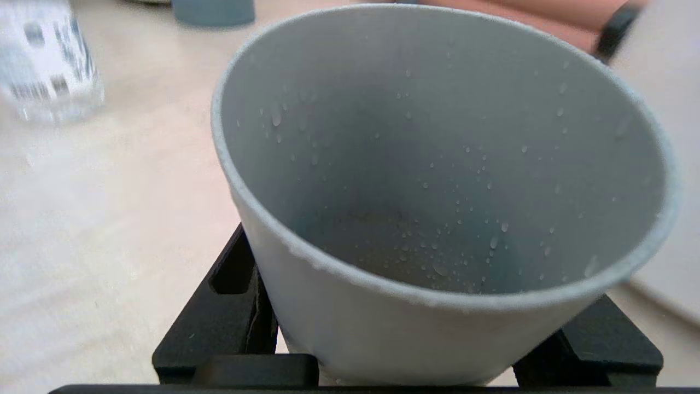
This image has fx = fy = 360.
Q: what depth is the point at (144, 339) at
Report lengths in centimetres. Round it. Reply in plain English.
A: The distance from the camera to the point at (144, 339) is 19 cm.
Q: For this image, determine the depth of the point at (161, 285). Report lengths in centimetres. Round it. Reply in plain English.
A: From where the picture was taken, the point at (161, 285) is about 21 cm away.
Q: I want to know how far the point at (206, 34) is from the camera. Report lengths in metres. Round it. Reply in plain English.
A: The point at (206, 34) lies at roughly 0.55 m from the camera.
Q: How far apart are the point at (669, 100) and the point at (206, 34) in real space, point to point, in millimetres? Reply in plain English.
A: Going straight from the point at (669, 100) to the point at (206, 34) covers 573 mm.
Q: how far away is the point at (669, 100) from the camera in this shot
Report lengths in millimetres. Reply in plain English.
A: Seen from the camera, the point at (669, 100) lies at a depth of 197 mm.
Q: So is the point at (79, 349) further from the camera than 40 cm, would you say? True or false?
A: false
